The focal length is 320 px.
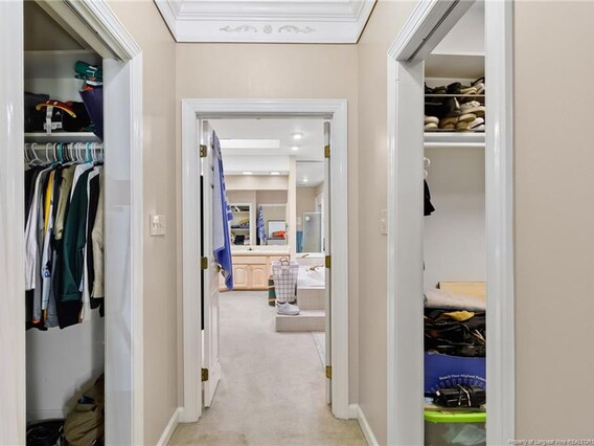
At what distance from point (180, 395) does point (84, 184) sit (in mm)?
1514

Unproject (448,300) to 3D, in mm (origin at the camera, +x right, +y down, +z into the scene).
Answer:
(865, 448, 1851)

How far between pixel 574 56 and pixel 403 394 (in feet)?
4.68

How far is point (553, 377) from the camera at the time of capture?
71cm

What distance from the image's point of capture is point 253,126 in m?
4.07

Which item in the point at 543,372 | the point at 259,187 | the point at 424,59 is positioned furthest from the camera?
the point at 259,187

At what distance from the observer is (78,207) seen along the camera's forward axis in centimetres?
147

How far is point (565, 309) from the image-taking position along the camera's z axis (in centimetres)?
68

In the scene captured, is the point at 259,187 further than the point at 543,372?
Yes

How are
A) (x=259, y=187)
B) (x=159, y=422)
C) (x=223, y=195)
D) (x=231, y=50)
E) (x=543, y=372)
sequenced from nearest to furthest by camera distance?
1. (x=543, y=372)
2. (x=159, y=422)
3. (x=231, y=50)
4. (x=223, y=195)
5. (x=259, y=187)

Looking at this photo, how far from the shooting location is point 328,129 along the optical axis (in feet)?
7.54

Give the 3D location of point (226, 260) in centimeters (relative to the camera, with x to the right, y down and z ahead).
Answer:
(-59, 31, 262)

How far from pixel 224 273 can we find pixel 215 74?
1.59 meters

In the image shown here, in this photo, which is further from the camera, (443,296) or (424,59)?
(443,296)

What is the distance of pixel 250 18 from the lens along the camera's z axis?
6.95 feet

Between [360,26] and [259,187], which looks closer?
[360,26]

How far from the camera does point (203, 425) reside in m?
2.08

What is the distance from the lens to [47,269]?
1.39 meters

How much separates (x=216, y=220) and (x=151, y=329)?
991 mm

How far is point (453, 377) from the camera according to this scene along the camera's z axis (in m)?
1.70

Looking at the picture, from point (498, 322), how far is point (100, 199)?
170 cm

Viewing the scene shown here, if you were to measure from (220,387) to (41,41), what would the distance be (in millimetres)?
2602

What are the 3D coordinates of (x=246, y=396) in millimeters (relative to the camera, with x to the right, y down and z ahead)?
(-399, 1347, 2444)
